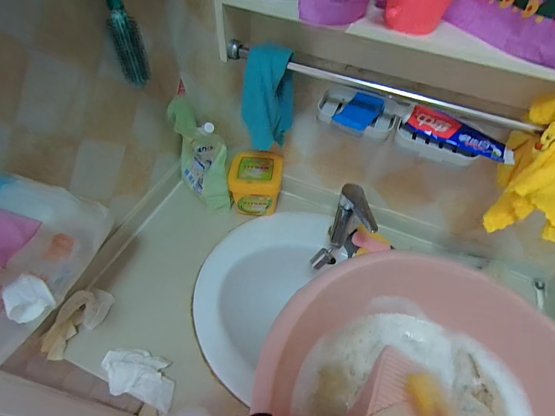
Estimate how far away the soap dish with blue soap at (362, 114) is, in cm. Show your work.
Edge pixels: (319, 101), (395, 124)
Physical span ≈ 13.3 cm
Span in pixels = √((395 − 319)² + (124 − 101)²) = 79 px
Focal length ≈ 320 px
Depth = focal length × physical span / span in pixels = 320 × 13.3 / 79 = 53.9 cm
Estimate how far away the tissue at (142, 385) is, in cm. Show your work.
Edge pixels: (101, 363), (173, 391)
Physical span ≈ 13.0 cm
Span in pixels = √((173 − 101)² + (391 − 363)²) = 77 px
Depth = focal length × physical span / span in pixels = 320 × 13.0 / 77 = 54.0 cm
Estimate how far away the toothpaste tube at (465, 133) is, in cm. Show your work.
Edge pixels: (405, 115), (514, 157)
Physical span ≈ 17.6 cm
Span in pixels = √((514 − 405)² + (157 − 115)²) = 117 px
Depth = focal length × physical span / span in pixels = 320 × 17.6 / 117 = 48.1 cm
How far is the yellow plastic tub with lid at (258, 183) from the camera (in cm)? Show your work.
Edge pixels: (255, 151), (255, 215)
Physical span ≈ 15.2 cm
Span in pixels = 215 − 151 = 64 px
Depth = focal length × physical span / span in pixels = 320 × 15.2 / 64 = 76.0 cm
